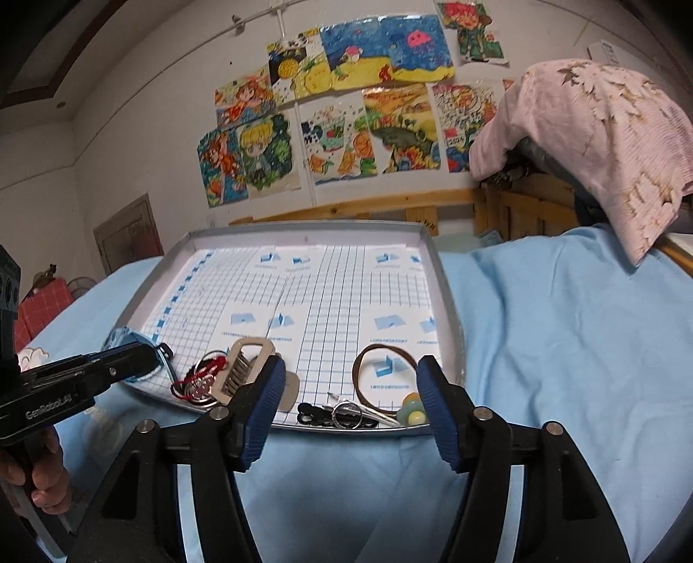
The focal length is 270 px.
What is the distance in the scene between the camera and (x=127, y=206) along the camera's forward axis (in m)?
1.22

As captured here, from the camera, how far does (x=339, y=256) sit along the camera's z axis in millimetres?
326

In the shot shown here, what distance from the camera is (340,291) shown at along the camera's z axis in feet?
0.91

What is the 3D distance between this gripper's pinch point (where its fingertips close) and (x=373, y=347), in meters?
0.09

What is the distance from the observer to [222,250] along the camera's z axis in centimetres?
36.3

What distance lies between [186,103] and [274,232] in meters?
1.25

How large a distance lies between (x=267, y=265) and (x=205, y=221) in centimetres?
111.1

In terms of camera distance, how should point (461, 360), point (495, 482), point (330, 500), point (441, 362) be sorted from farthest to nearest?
1. point (441, 362)
2. point (461, 360)
3. point (330, 500)
4. point (495, 482)

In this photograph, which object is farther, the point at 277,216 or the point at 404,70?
the point at 277,216

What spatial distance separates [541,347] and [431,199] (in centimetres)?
87.7

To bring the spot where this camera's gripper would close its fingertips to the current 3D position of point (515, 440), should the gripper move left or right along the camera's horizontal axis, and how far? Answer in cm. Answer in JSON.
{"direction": "right", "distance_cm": 5.1}

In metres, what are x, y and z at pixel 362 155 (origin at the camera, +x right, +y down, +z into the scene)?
(0.054, -0.532, 0.938)

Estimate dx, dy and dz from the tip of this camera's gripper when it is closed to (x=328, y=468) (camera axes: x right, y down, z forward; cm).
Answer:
(-1.4, 7.7, 1.5)

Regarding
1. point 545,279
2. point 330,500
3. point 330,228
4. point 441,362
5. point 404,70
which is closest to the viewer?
point 330,500

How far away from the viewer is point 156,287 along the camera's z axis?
28.9cm

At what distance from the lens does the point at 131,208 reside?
3.990 ft

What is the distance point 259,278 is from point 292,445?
0.646 ft

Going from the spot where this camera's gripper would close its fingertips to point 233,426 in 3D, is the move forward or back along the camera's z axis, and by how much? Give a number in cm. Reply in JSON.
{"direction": "back", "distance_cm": 6.0}

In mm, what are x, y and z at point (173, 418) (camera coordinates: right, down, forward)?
(-149, 107, 173)

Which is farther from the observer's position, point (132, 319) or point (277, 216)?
point (277, 216)

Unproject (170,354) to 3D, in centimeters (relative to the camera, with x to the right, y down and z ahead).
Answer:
(-17.6, 6.2, 21.6)

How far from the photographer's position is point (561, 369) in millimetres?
140

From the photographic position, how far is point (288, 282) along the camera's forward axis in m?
0.29

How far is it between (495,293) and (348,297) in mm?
158

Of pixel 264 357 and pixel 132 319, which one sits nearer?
pixel 264 357

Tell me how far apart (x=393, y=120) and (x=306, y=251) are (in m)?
0.82

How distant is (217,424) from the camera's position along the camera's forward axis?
0.07m
